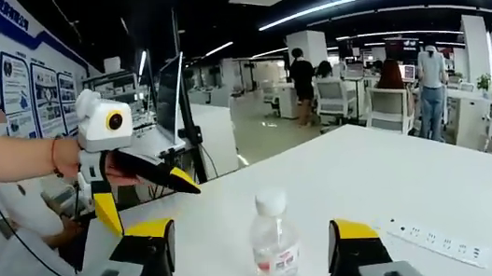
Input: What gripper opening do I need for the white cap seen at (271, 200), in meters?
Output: Close to 0.031m.
